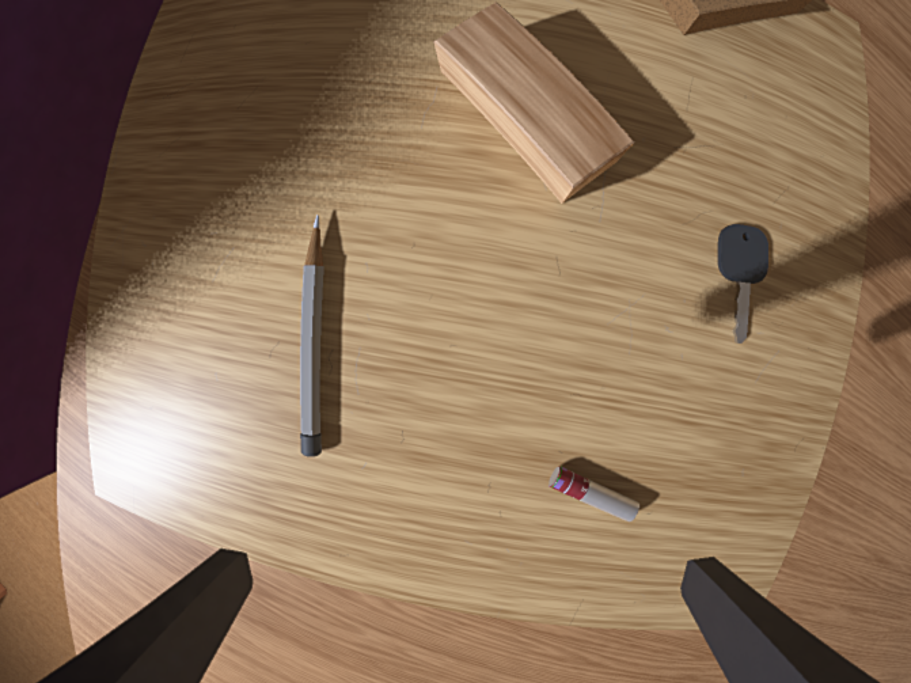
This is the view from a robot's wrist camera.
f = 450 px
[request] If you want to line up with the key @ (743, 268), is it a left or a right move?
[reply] right
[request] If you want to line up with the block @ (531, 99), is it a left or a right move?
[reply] right
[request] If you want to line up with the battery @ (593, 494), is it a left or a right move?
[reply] right
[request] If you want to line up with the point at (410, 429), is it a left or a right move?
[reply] left
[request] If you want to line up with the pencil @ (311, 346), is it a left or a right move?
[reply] left
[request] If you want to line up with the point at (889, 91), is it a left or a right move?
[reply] right
